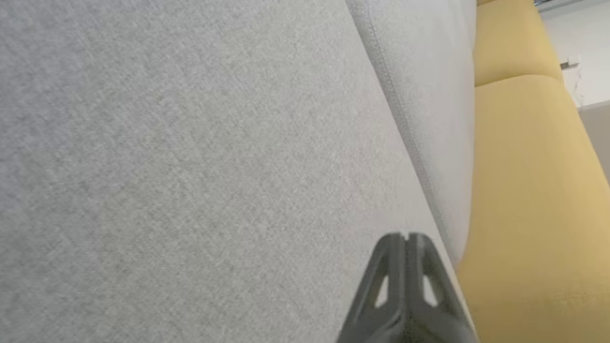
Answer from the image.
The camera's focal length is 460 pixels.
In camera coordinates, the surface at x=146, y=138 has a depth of 18.5 cm.
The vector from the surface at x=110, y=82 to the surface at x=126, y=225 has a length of 5.1 cm.
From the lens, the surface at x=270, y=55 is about 25.9 cm away.
